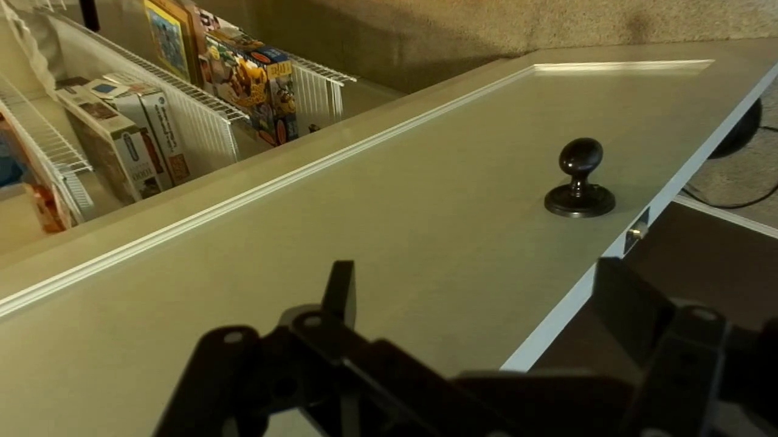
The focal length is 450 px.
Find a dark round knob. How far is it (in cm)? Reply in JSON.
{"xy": [581, 152], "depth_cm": 45.3}
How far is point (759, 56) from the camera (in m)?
0.88
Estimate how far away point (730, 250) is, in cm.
117.4
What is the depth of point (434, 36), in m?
1.70
